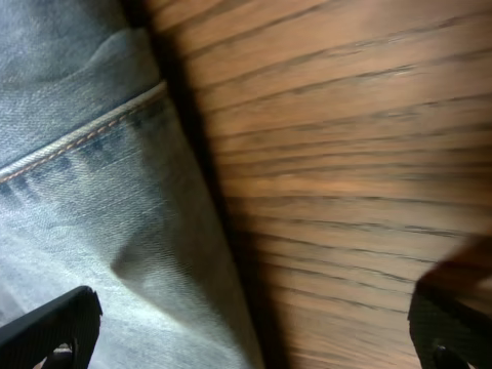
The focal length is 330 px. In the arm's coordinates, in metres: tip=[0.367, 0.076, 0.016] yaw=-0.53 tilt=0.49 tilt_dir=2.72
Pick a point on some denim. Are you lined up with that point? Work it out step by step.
Denim: pixel (71, 206)
Where the gripper would land: (290, 252)
Error right in the picture ≈ -0.057 m
Error up in the picture ≈ 0.022 m
Picture right, in the arm's axes = (cos(yaw), sin(yaw)) = (cos(-0.53), sin(-0.53)) = (0.863, -0.506)
Picture up, in the arm's axes = (-sin(yaw), cos(yaw)) = (0.506, 0.863)
Move = error right × picture right + error up × picture up = -0.057 × (0.863, -0.506) + 0.022 × (0.506, 0.863) = (-0.038, 0.048) m
Goal = tip + move = (0.367, 0.076) + (-0.038, 0.048) = (0.329, 0.124) m
Length of the move = √((-0.038)² + 0.048²) = 0.061 m
Lined up (within 0.02 m)? 0.061 ≥ 0.02, so no
